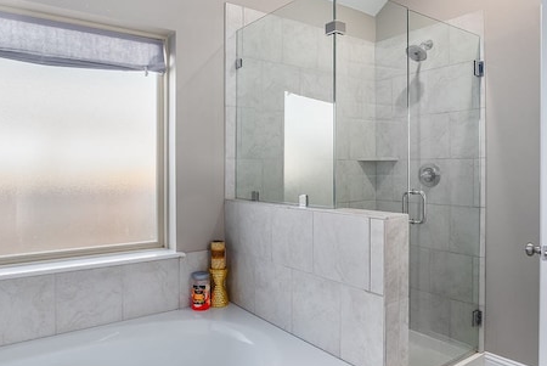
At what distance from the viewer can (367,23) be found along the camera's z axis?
7.72ft

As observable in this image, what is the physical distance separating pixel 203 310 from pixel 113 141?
3.30 feet

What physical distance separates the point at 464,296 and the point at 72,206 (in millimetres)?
2252

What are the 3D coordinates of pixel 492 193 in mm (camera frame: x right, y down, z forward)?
(1257, 61, 2329)

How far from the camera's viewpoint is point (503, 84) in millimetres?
2269

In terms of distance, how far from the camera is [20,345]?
5.54 ft

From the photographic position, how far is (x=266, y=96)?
2.18 metres

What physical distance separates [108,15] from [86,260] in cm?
119

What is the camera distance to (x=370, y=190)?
8.07ft

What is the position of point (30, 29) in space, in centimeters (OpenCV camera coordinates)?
(-112, -71, 181)

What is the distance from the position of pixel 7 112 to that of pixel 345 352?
1804 millimetres

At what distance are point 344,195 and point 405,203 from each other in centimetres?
63

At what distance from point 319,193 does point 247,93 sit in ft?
2.65

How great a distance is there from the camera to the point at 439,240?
2.44 m

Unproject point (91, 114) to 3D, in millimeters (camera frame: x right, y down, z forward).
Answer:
(-930, -349, 2021)

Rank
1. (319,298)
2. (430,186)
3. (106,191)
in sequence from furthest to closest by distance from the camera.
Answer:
1. (430,186)
2. (106,191)
3. (319,298)

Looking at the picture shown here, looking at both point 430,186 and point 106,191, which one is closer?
point 106,191

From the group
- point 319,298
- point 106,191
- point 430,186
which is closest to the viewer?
point 319,298

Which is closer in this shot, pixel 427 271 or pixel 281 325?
pixel 281 325

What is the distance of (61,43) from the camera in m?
1.89

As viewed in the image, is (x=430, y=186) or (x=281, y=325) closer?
(x=281, y=325)

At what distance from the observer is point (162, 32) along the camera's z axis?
212cm

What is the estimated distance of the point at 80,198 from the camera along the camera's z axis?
79.0 inches
